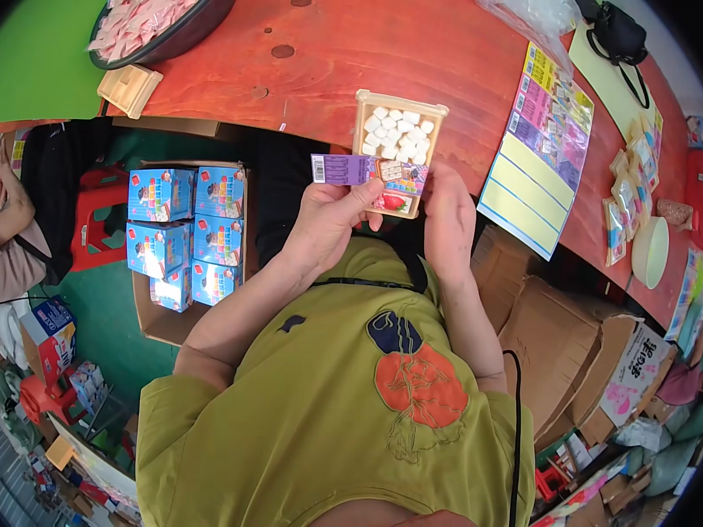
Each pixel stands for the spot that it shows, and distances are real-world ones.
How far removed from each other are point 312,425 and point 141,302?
88.0cm

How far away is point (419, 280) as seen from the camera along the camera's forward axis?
1.201ft

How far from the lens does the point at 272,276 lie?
0.280m

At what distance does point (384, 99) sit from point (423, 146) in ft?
0.185

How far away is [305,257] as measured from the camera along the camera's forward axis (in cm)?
27.4

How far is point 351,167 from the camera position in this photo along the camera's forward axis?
10.00 inches

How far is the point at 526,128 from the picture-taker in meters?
0.300

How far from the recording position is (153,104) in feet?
0.914

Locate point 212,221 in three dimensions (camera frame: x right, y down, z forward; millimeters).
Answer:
(-406, -125, 713)

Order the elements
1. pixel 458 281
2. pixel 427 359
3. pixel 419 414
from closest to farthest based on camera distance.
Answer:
pixel 419 414 < pixel 427 359 < pixel 458 281

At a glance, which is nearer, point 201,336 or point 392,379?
point 392,379

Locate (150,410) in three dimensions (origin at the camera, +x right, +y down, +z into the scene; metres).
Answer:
(-0.183, 0.135, 0.170)

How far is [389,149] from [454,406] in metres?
0.243

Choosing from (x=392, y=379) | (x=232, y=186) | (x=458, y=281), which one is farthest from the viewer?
(x=232, y=186)

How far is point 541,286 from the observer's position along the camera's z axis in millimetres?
659

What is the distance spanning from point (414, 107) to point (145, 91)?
0.387 m

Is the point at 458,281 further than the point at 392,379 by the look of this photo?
Yes

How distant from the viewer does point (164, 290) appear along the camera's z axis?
0.760 metres

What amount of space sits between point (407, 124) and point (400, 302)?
19.5cm

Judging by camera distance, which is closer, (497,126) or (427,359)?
(427,359)

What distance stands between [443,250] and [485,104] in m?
0.228

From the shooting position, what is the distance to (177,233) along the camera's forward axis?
0.640 metres

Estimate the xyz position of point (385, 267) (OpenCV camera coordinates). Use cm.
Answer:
(4.5, 0.5, 36.3)
